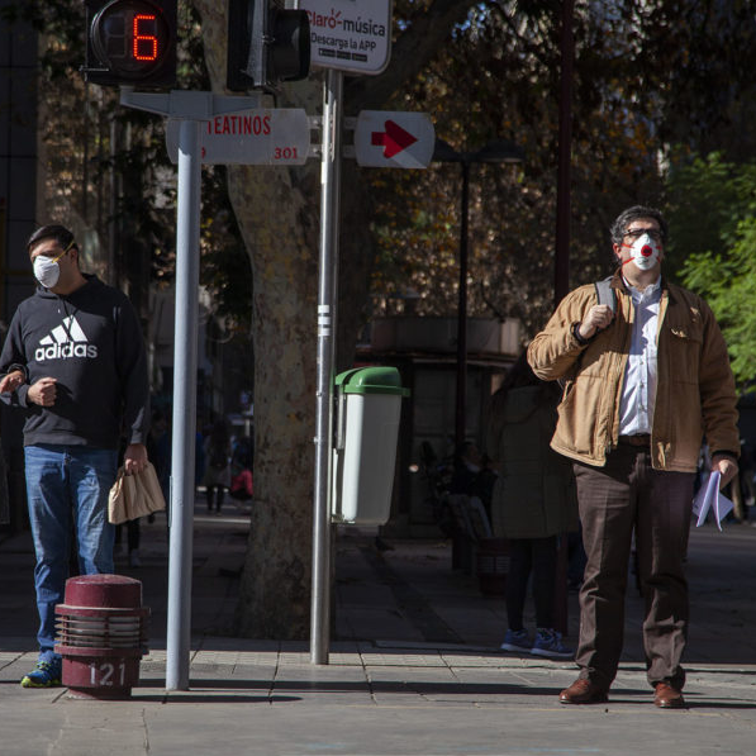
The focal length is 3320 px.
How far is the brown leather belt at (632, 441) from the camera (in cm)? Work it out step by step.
Opposite edges: (618, 441), (650, 441)
Real size ≈ 13.4 cm
Size in pixels = 650 - 618 = 32 px
Depth = focal length * real size / size in pixels = 3320 * 13.4 / 32 = 1390.2 cm
